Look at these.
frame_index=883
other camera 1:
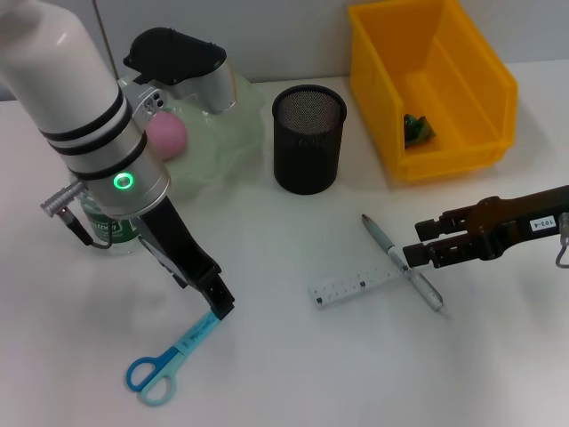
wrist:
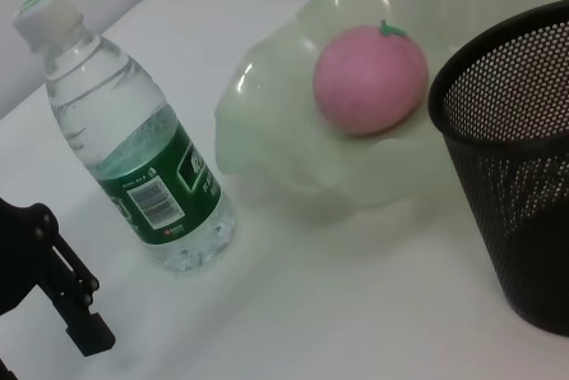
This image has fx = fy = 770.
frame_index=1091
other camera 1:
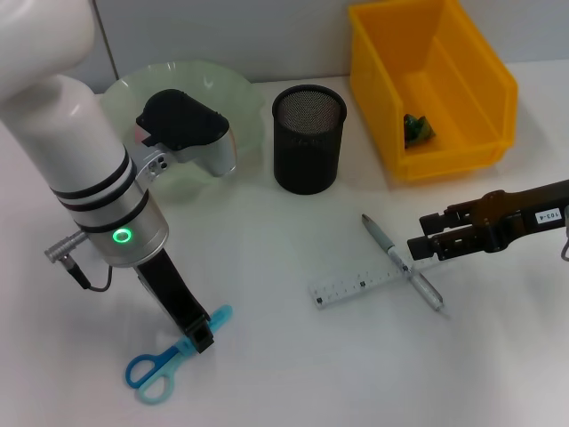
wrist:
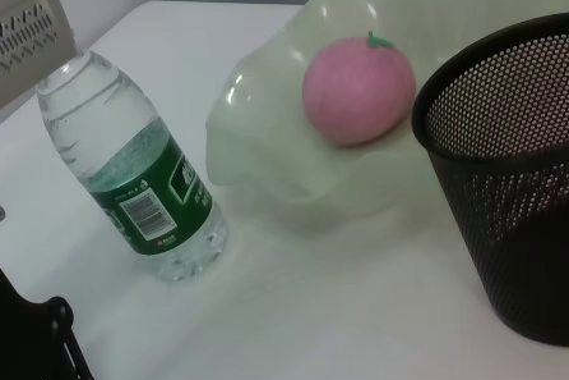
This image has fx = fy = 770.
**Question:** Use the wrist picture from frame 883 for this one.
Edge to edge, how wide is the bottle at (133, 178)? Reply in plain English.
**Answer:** A gripper closing on the bottle at (133, 178) needs an opening of about 5.9 centimeters.

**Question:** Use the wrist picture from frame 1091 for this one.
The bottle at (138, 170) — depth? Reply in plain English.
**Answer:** The camera is separated from the bottle at (138, 170) by 42.7 centimeters.

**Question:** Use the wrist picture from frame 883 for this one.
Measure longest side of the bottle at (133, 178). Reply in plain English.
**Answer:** The overall length of the bottle at (133, 178) works out to 18.0 centimeters.

